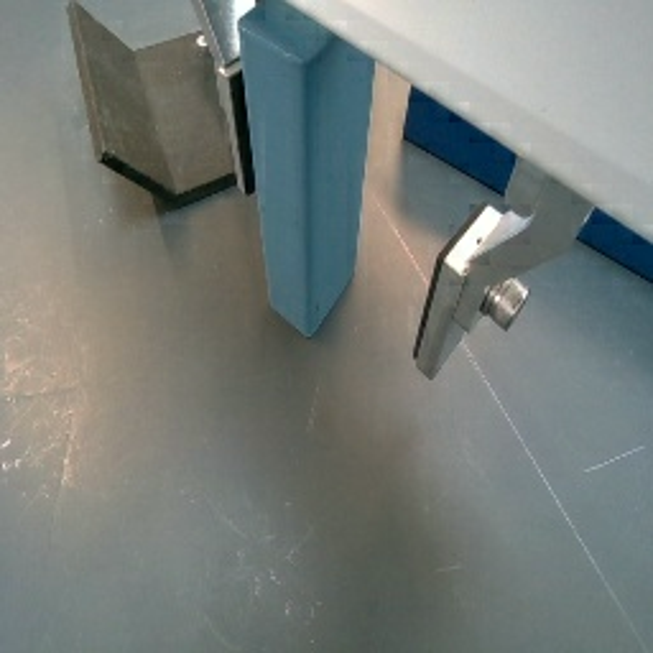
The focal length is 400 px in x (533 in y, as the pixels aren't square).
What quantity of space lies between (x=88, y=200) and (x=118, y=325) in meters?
0.07

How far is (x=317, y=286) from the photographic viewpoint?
164 millimetres

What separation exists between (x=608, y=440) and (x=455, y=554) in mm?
78

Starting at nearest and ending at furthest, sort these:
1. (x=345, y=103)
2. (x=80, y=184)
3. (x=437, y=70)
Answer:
1. (x=437, y=70)
2. (x=345, y=103)
3. (x=80, y=184)

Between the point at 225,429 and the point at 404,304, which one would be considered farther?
the point at 404,304

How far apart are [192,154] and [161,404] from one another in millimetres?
115

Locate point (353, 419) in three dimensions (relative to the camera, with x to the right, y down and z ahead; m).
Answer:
(0.014, 0.029, 0.167)

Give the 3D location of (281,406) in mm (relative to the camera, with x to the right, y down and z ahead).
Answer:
(-16, 26, 169)

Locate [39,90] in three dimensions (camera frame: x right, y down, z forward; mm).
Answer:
(-187, -118, 263)

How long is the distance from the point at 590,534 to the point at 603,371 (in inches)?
2.30

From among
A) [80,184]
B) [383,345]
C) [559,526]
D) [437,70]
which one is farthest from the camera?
[80,184]

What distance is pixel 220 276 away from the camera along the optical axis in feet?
0.65

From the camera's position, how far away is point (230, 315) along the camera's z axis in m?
0.19

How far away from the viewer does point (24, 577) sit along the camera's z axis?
14.1 cm

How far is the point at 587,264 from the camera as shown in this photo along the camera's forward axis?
0.20 metres

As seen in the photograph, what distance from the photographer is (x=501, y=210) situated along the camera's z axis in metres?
0.22

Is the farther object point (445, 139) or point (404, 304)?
point (445, 139)

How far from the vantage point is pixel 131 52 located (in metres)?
0.27

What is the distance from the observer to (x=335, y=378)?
0.17 metres

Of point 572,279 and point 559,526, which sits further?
point 572,279

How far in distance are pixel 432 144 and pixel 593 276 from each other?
101mm

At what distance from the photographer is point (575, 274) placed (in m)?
0.20

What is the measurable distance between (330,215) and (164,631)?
124mm
